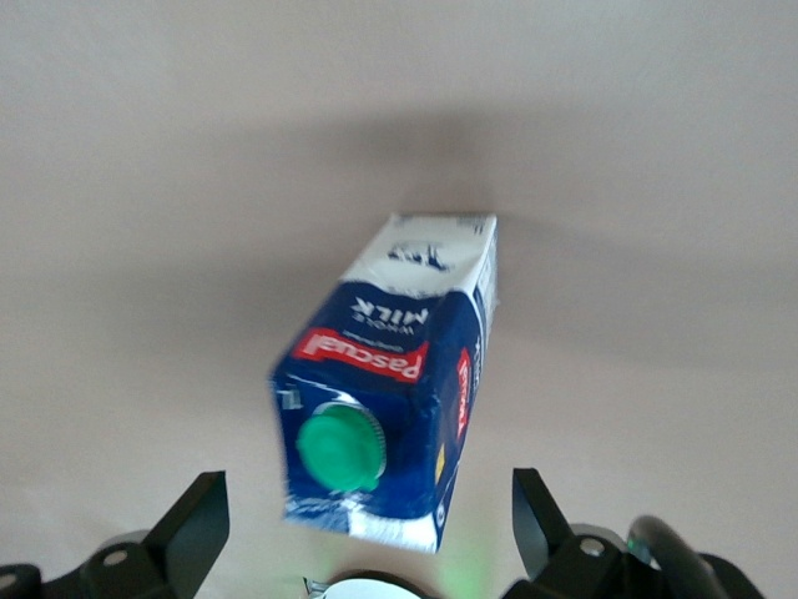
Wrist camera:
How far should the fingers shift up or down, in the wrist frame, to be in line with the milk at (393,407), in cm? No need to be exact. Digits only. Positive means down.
-2
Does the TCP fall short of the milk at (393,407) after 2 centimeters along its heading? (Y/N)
N.
